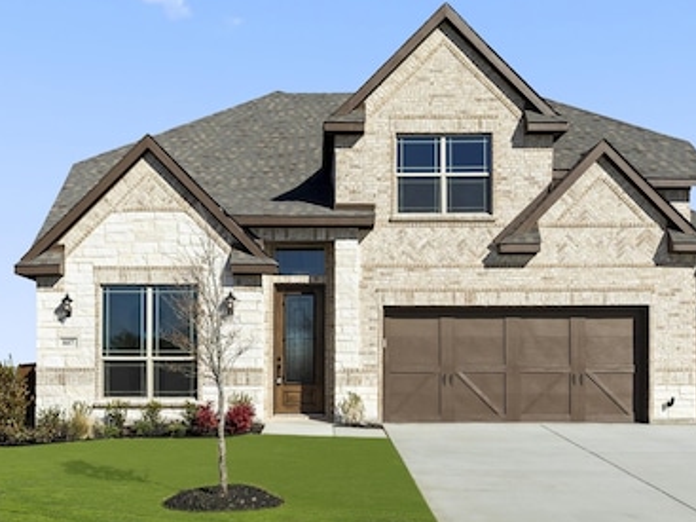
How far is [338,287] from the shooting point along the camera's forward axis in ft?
81.4

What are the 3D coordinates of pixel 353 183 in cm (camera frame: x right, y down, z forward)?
(15, -193, 2510)

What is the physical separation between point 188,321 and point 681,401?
12.3 meters

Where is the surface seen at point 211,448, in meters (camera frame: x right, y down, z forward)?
(-2.74, 3.80, 20.82)

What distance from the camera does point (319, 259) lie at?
25.8m

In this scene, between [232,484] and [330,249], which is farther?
[330,249]

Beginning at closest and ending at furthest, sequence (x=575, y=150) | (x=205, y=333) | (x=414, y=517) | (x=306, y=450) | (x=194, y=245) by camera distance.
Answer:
(x=414, y=517), (x=205, y=333), (x=306, y=450), (x=194, y=245), (x=575, y=150)

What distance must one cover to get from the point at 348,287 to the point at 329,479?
28.2 feet

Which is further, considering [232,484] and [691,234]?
[691,234]

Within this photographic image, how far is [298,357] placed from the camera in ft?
85.1

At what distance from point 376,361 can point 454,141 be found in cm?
584

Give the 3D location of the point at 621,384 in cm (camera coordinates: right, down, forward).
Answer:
(691, 313, 2502)

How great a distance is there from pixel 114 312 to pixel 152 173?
3362 mm

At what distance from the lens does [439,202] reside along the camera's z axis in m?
25.1

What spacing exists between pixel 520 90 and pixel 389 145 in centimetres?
355

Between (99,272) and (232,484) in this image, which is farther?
(99,272)

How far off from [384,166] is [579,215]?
503 centimetres

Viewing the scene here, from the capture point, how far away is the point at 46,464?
19.0 m

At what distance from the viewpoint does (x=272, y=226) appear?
981 inches

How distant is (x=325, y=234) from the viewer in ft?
81.7

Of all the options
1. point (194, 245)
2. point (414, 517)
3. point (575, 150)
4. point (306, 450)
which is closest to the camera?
point (414, 517)

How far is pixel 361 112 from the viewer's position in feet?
82.2

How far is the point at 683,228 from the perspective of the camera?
2444 cm
